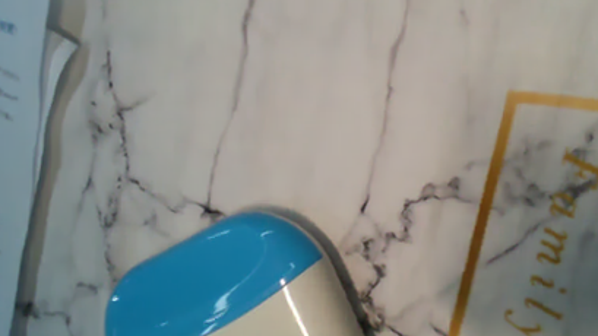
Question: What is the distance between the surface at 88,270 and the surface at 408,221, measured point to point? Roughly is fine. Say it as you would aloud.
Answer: twenty-two centimetres

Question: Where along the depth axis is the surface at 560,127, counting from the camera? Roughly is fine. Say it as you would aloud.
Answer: twenty-nine centimetres

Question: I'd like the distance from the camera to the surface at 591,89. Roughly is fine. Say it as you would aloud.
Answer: twenty-eight centimetres

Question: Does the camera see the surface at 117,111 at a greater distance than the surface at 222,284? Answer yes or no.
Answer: yes

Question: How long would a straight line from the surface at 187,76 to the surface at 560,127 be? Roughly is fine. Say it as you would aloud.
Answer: twenty centimetres

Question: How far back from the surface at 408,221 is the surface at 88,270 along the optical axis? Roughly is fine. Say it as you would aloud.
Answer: ten centimetres

